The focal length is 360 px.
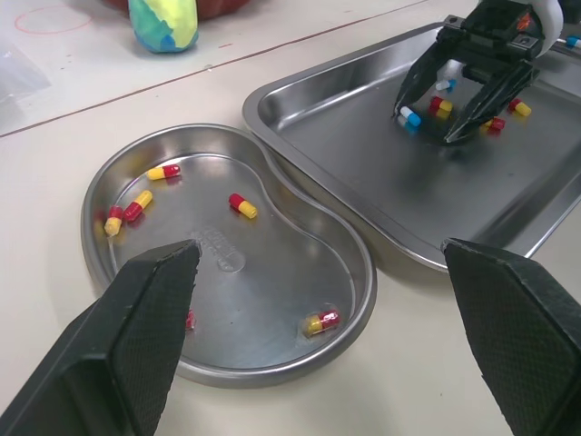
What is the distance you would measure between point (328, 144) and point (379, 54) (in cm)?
13.1

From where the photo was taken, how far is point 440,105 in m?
0.30

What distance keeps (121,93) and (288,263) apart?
22.2cm

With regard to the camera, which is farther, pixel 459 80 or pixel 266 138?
pixel 459 80

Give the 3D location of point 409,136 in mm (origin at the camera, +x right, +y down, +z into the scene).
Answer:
(91, -66, 275)

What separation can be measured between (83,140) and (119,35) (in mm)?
189

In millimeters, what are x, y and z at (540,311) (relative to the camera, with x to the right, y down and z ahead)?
(45, 16, 63)

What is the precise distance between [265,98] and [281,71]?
86 millimetres

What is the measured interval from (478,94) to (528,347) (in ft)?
0.81

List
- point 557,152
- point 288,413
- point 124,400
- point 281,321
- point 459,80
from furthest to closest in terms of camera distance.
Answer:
point 459,80 → point 557,152 → point 281,321 → point 288,413 → point 124,400

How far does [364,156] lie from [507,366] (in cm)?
19.9

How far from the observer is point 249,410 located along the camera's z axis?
140 millimetres

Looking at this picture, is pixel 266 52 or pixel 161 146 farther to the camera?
pixel 266 52

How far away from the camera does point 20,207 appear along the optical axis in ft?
0.68

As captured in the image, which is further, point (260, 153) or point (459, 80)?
point (459, 80)

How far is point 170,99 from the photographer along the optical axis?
0.29 m

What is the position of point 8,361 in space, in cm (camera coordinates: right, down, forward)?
(-12.0, 5.9, 14.9)

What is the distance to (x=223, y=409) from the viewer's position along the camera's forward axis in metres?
0.14

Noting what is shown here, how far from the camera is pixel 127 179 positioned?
21.9 centimetres

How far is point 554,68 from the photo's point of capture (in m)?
0.34

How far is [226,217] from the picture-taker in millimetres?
215

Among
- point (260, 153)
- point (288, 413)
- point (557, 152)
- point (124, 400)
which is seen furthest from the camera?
point (557, 152)

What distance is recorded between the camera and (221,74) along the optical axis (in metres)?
0.33
